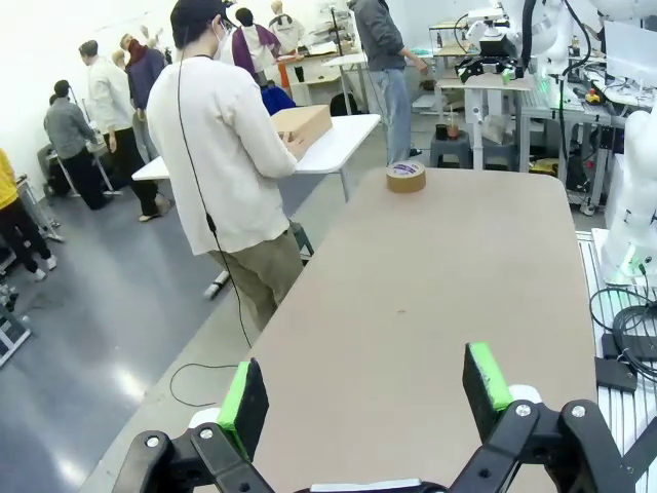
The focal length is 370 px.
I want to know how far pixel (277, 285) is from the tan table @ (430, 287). About 0.7 m.
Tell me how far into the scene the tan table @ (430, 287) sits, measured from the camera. About 0.7 m.
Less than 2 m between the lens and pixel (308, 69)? No.
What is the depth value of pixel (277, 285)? About 1.2 m.
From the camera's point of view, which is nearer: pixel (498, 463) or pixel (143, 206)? Pixel (498, 463).
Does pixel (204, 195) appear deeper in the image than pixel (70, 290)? No.
